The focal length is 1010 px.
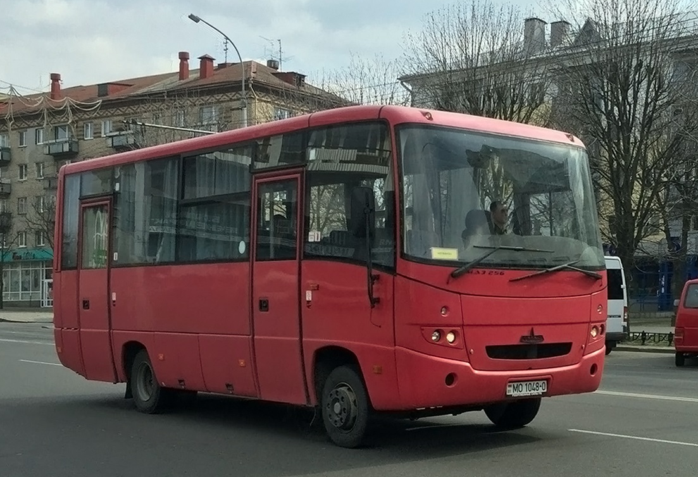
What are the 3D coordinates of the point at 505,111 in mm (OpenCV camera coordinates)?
(4457, -3636, 28716)

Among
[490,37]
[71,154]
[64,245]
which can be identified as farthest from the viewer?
[71,154]

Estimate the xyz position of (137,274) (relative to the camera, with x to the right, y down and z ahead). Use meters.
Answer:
(-2.57, 0.43, 12.18)

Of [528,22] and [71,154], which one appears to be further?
[71,154]

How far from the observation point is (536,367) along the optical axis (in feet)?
29.7

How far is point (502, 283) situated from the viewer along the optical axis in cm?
884

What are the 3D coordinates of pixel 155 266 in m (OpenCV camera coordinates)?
(-2.28, 0.33, 11.84)

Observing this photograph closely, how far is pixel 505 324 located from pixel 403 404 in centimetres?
117

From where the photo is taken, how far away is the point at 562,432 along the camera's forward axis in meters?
10.0

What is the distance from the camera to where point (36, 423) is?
11.6m

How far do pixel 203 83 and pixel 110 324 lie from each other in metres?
46.6

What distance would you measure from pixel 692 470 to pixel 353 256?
331 cm

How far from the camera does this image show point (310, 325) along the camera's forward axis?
9.47m

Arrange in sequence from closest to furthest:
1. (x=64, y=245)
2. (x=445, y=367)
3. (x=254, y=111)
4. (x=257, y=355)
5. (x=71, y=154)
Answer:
(x=445, y=367) < (x=257, y=355) < (x=64, y=245) < (x=254, y=111) < (x=71, y=154)

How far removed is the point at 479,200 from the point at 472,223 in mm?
225

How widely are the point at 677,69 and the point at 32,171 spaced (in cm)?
5512

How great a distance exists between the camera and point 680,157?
29.3 metres

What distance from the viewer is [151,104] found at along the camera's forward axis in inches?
2048

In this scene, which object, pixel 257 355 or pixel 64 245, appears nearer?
pixel 257 355

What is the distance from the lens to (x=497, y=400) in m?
8.86

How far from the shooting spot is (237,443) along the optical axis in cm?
987

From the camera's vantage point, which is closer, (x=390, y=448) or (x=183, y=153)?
(x=390, y=448)

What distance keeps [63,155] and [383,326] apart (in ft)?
215
